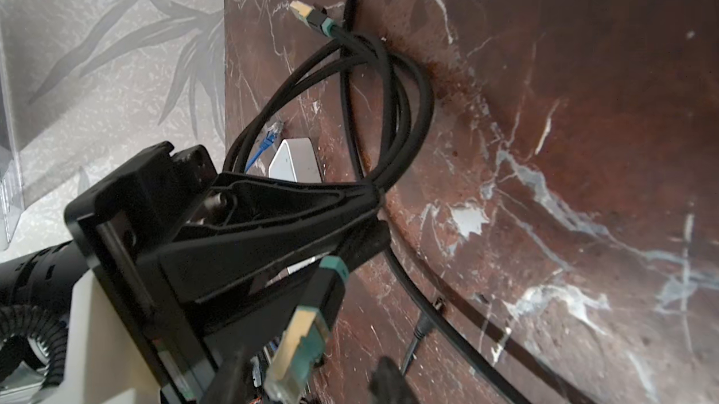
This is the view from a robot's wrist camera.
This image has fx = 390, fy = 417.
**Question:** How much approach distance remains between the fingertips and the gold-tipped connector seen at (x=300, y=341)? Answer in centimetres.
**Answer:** 1.7 cm

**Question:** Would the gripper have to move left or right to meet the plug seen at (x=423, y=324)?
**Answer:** right

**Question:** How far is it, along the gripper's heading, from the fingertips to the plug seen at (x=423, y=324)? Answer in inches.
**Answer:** 3.3 in

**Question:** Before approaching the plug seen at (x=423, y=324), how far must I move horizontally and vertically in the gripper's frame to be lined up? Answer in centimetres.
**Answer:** 6.6 cm right, then 8.1 cm down

